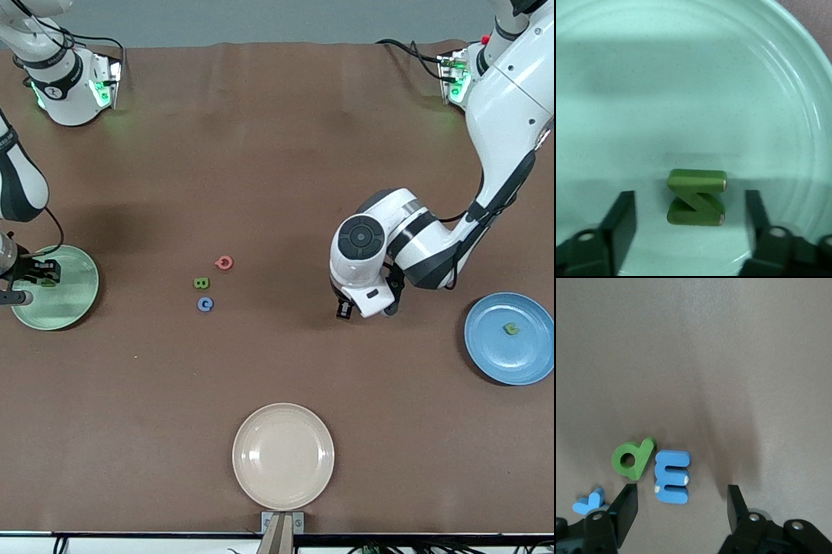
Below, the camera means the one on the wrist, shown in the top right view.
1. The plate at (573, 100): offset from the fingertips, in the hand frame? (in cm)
6.0 centimeters left, 5.6 centimeters up and 0.3 centimeters forward to reach the plate at (573, 100).
